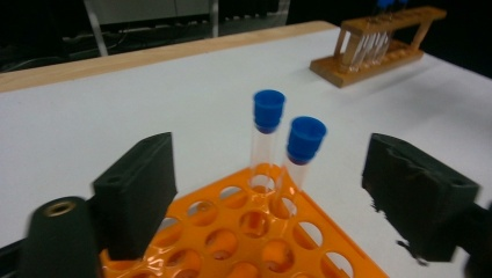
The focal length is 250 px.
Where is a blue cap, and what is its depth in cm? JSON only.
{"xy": [268, 97], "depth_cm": 12.9}
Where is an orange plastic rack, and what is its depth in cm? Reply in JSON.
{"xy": [223, 238], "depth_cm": 14.7}
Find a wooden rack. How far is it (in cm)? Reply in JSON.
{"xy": [330, 66], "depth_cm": 39.6}
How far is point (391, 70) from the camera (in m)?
0.44
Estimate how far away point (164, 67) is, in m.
0.38
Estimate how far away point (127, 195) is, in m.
0.06
